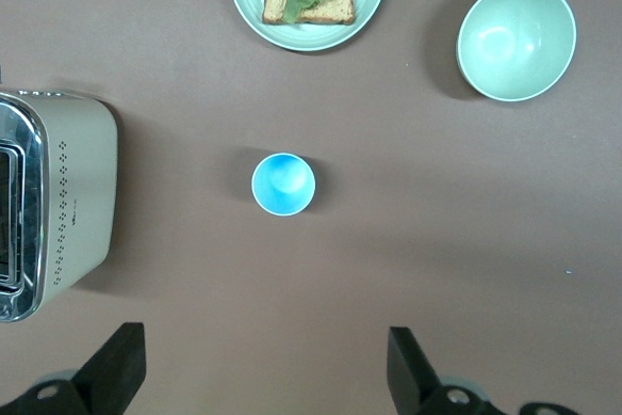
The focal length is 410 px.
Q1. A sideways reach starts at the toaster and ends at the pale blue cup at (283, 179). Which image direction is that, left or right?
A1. right

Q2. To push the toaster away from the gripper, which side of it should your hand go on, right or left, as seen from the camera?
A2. right

